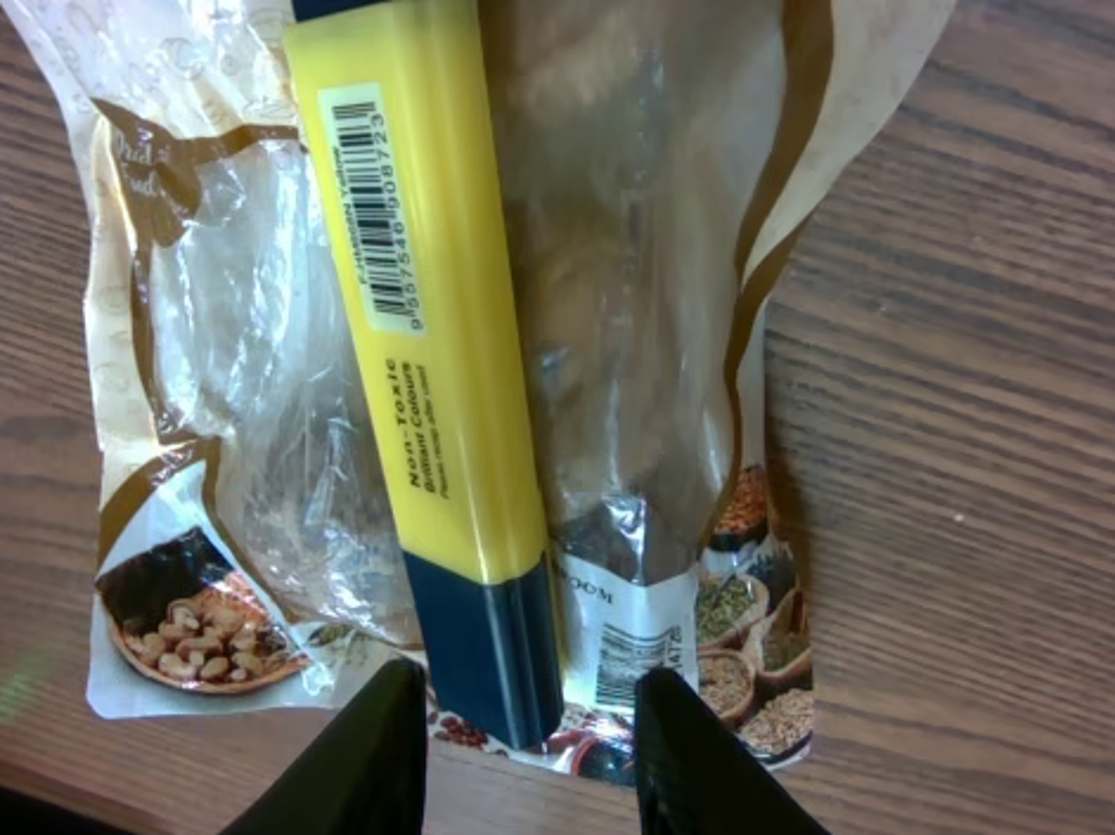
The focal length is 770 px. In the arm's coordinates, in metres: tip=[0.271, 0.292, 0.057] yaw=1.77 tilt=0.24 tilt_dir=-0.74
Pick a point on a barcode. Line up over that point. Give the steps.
Barcode: pixel (358, 126)
Going straight down, the gripper lands at: (570, 564)
Offset right in the picture: about -0.026 m
Offset up in the picture: about 0.061 m
Picture right, in the arm's axes = (cos(yaw), sin(yaw)) = (cos(1.77), sin(1.77)) = (-0.198, 0.980)
Picture up, in the arm's axes = (-sin(yaw), cos(yaw)) = (-0.980, -0.198)
Move = offset right * picture right + offset up * picture up = -0.026 * (-0.198, 0.980) + 0.061 * (-0.980, -0.198) = (-0.055, -0.038) m
New position = tip + move = (0.271, 0.292) + (-0.055, -0.038) = (0.216, 0.254) m
Length of the move = sqrt((-0.055)^2 + (-0.038)^2) = 0.067 m
Lined up before moving (within 0.02 m)? 0.067 >= 0.02, so no
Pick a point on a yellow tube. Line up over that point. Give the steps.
Yellow tube: pixel (384, 57)
Going straight down, the gripper lands at: (570, 564)
Offset right in the picture: about -0.022 m
Offset up in the picture: about 0.069 m
Picture right, in the arm's axes = (cos(yaw), sin(yaw)) = (cos(1.77), sin(1.77)) = (-0.198, 0.980)
Picture up, in the arm's axes = (-sin(yaw), cos(yaw)) = (-0.980, -0.198)
Move = offset right * picture right + offset up * picture up = -0.022 * (-0.198, 0.980) + 0.069 * (-0.980, -0.198) = (-0.063, -0.035) m
New position = tip + move = (0.271, 0.292) + (-0.063, -0.035) = (0.208, 0.257) m
Length of the move = sqrt((-0.063)^2 + (-0.035)^2) = 0.072 m
Lined up before moving (within 0.02 m)? 0.072 >= 0.02, so no
